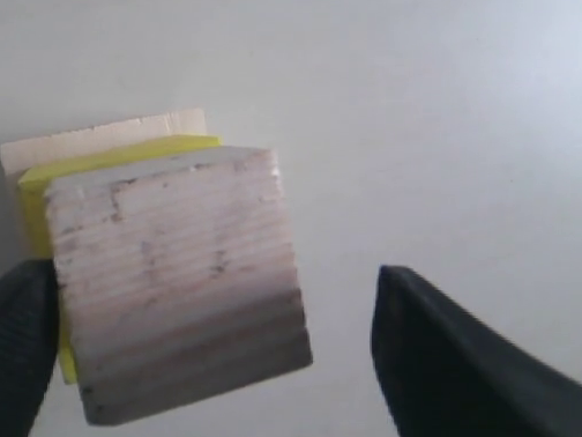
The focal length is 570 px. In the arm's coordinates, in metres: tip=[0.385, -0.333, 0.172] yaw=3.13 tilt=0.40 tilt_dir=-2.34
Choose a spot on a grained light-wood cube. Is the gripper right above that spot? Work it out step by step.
Grained light-wood cube: pixel (177, 268)
Spot straight below the gripper: (225, 305)
Offset right in the picture ≈ -0.012 m
Offset up in the picture ≈ 0.011 m
Picture right, in the arm's axes = (cos(yaw), sin(yaw)) = (cos(3.13), sin(3.13)) = (-1.000, 0.012)
Picture up, in the arm's axes = (-sin(yaw), cos(yaw)) = (-0.012, -1.000)
Move = offset right × picture right + offset up × picture up = -0.012 × (-1.000, 0.012) + 0.011 × (-0.012, -1.000) = (0.012, -0.011) m
New position = tip + move = (0.385, -0.333) + (0.012, -0.011) = (0.397, -0.344) m
Length of the move = √(0.012² + (-0.011)²) = 0.016 m
Lined up (within 0.02 m)? 0.016 < 0.02, so yes
